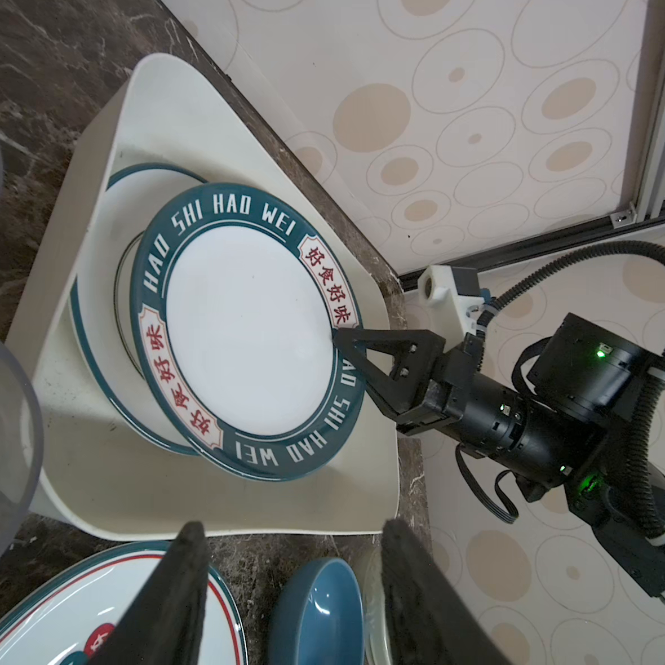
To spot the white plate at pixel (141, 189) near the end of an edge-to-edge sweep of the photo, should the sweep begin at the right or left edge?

right

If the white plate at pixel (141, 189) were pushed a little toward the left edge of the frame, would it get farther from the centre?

yes

